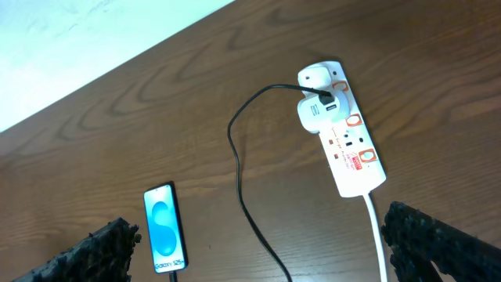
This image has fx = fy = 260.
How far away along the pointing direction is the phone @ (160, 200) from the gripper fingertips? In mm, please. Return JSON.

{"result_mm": 329}

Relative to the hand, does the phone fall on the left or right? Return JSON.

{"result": "left"}

